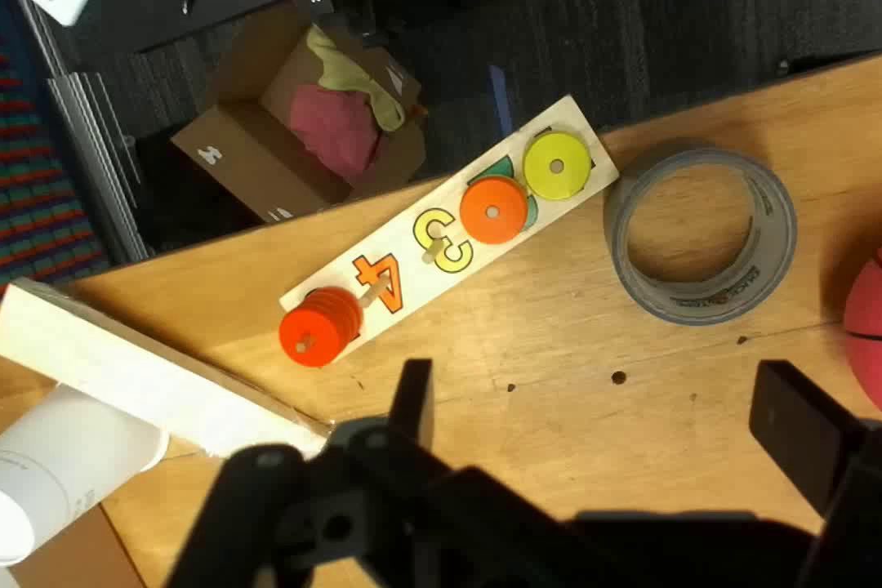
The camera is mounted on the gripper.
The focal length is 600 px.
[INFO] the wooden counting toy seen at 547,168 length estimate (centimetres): 21
